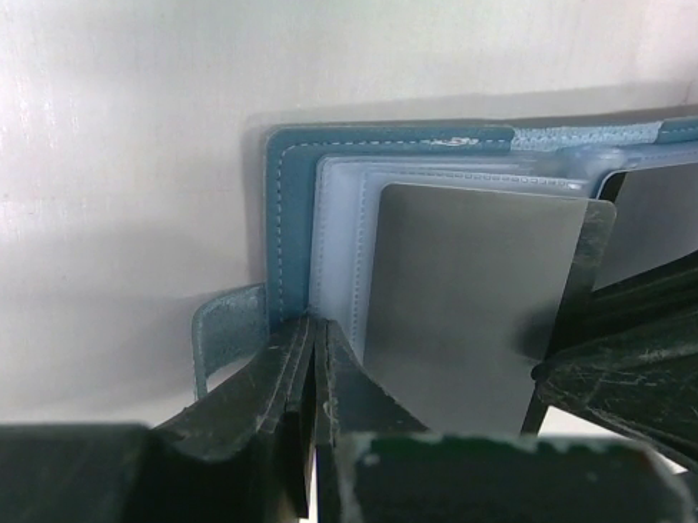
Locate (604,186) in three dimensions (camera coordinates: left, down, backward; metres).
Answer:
(-0.064, -0.019, -0.142)

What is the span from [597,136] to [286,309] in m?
0.089

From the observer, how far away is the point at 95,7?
0.324 ft

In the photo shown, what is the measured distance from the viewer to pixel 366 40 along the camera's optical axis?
0.121m

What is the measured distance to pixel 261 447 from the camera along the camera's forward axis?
6.4cm

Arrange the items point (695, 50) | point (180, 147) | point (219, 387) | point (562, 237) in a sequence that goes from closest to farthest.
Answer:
point (219, 387)
point (180, 147)
point (562, 237)
point (695, 50)

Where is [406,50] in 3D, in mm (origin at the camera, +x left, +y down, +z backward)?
(-13, -47, -125)

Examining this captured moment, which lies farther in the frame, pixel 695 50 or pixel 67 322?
pixel 695 50

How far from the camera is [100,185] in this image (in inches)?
4.48

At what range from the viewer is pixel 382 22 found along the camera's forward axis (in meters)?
0.120

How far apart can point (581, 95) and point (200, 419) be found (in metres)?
0.128

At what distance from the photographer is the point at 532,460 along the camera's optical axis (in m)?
0.033

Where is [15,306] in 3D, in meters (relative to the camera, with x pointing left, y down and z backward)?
(0.073, 0.010, -0.119)

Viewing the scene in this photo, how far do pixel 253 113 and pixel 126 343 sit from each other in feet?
0.207

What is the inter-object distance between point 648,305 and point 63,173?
0.445 ft

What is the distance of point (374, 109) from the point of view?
129 mm

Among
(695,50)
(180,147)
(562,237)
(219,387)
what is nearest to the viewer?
(219,387)

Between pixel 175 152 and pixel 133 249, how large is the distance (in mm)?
24

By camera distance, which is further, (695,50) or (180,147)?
(695,50)

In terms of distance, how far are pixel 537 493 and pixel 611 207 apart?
11.8cm

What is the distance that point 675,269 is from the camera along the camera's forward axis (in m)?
0.135

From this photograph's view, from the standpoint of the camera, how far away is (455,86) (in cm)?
13.4

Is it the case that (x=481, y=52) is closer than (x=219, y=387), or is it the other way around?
(x=219, y=387)
